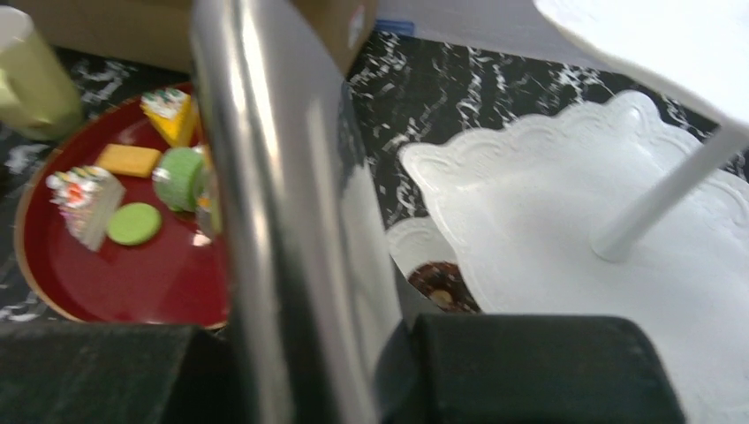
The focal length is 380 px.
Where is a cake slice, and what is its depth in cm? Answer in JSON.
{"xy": [87, 189], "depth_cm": 33.9}
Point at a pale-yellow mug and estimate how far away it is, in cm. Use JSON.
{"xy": [40, 97], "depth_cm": 36.9}
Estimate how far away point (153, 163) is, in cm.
39.5
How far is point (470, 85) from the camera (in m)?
0.506
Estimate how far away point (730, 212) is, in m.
0.229
